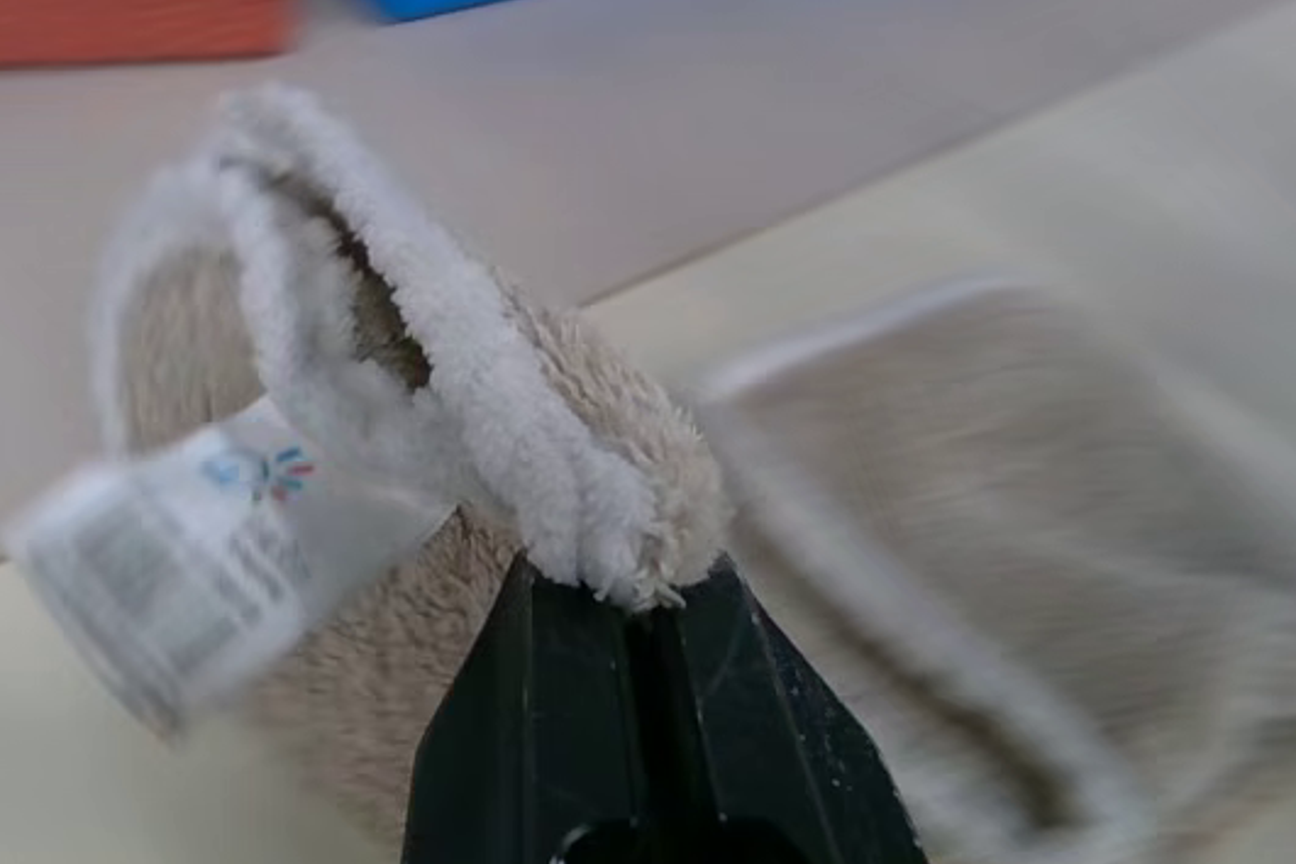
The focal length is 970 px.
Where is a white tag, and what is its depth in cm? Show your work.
Pixel: (274, 538)
Endpoints: (162, 452), (307, 630)
Apparent span = √((307 - 162)² + (630 - 452)²) = 230 px
Real span ≈ 2.7 cm
Distance from the camera = focal length · real span / apparent span = 970 · 2.7 / 230 = 11.4 cm
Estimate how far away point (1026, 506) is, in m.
0.23
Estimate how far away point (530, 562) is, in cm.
7.6
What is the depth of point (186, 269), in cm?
12.3
